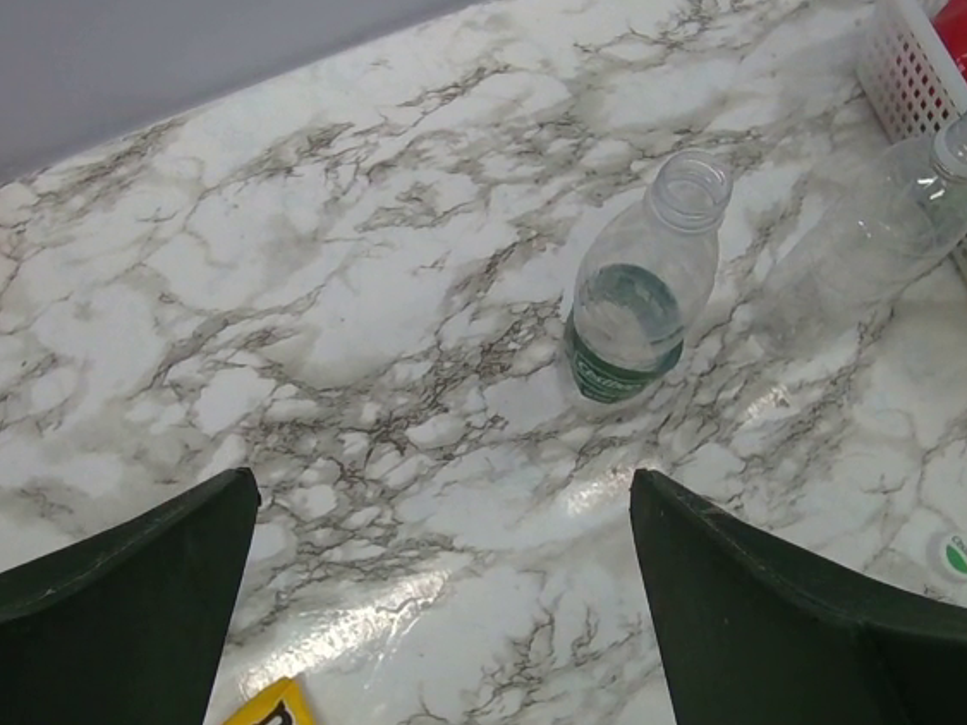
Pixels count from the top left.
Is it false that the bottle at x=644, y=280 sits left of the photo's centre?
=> Yes
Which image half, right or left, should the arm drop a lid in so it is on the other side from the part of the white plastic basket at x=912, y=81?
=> Left
